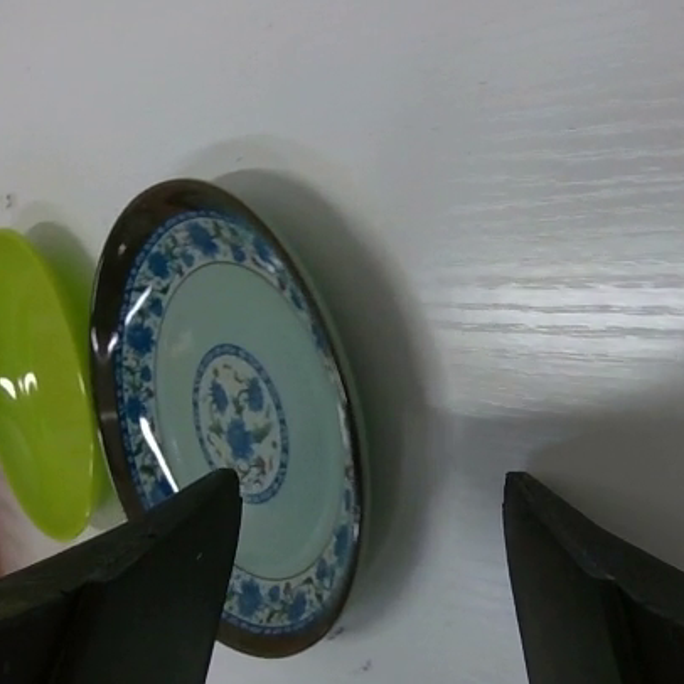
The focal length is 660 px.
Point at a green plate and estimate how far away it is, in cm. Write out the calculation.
Pixel: (36, 386)
Opposite edges: (18, 234), (50, 539)
Span in pixels = √((50 - 18)² + (539 - 234)²) = 307 px
Physical span ≈ 14.8 cm
Distance from the camera = focal length × physical span / span in pixels = 660 × 14.8 / 307 = 31.8 cm
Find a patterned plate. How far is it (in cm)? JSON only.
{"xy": [238, 422], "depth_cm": 21.7}
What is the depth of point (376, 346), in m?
0.17
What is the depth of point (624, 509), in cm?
13.3
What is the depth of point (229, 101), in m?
0.19
